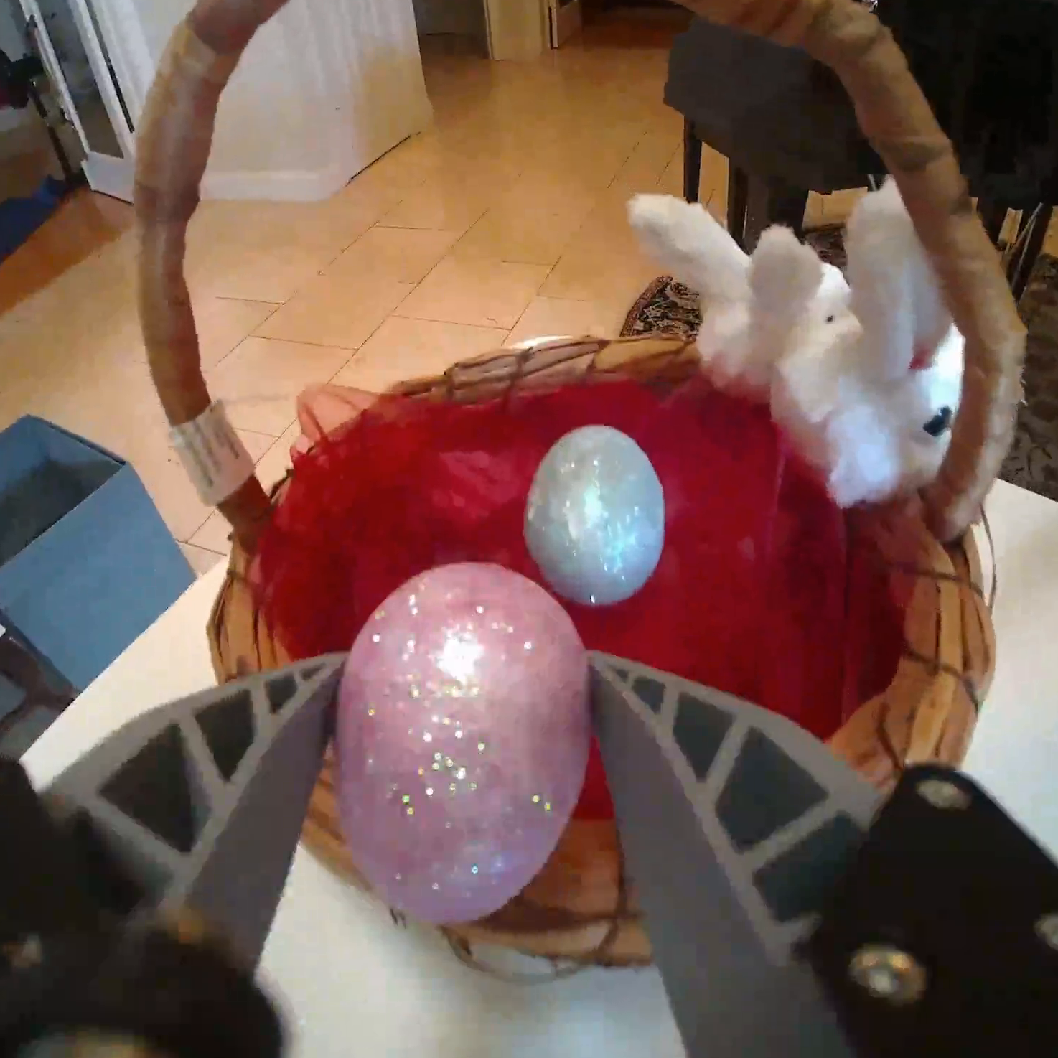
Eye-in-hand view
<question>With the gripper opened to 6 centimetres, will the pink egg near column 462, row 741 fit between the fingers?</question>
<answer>yes</answer>
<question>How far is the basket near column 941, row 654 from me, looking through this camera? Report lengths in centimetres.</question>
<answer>17.3 centimetres</answer>
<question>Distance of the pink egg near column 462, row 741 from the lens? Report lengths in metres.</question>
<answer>0.106 metres</answer>
